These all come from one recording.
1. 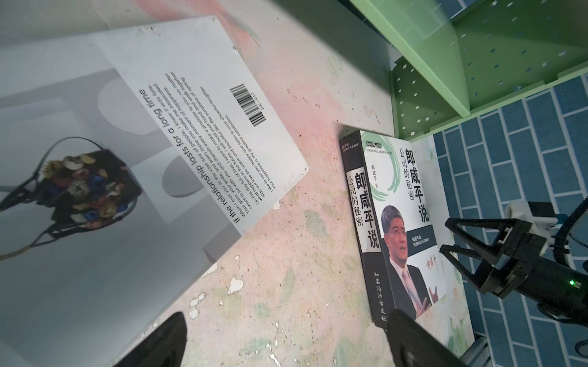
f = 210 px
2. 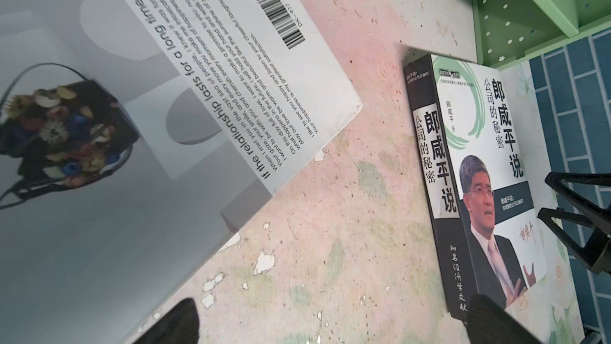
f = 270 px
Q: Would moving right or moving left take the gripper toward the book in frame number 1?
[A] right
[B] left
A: B
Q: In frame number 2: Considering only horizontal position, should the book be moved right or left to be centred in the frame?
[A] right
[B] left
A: A
